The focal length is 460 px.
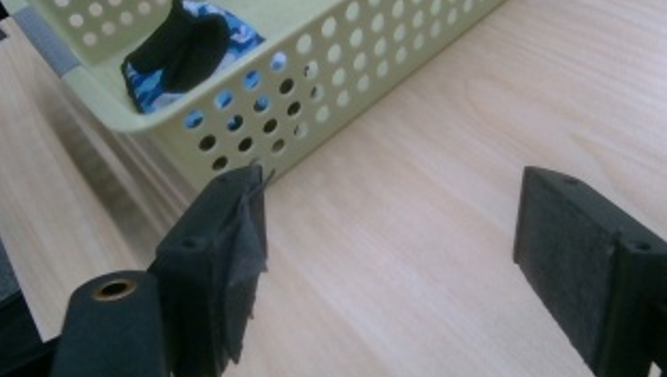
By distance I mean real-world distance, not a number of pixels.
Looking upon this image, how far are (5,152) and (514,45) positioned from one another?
0.34m

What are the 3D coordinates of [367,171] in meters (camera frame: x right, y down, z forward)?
(0.019, -0.009, 0.247)

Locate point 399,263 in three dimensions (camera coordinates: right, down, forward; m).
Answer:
(0.031, 0.034, 0.215)

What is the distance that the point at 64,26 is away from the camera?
0.31m

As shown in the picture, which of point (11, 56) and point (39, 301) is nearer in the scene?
point (39, 301)

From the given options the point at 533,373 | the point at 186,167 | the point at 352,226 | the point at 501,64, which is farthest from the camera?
the point at 501,64

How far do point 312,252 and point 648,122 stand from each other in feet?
0.60

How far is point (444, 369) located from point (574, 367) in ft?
0.16

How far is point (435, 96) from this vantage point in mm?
267

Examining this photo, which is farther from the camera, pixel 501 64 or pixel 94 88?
pixel 501 64

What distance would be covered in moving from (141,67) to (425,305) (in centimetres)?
21.9

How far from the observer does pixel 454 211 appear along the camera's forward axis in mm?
223

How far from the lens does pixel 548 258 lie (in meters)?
0.09

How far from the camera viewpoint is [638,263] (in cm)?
6.6

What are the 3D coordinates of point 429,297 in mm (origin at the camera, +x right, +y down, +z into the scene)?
(42, 47, 203)

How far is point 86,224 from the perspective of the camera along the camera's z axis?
10.46 inches

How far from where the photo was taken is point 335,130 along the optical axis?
261 mm

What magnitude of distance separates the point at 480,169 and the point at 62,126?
0.904ft

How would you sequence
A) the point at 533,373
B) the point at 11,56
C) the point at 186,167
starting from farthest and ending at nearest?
the point at 11,56
the point at 186,167
the point at 533,373

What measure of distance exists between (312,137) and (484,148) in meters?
0.09

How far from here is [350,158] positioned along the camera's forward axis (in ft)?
0.83

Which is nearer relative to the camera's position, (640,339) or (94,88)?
(640,339)

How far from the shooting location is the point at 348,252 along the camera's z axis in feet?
0.73
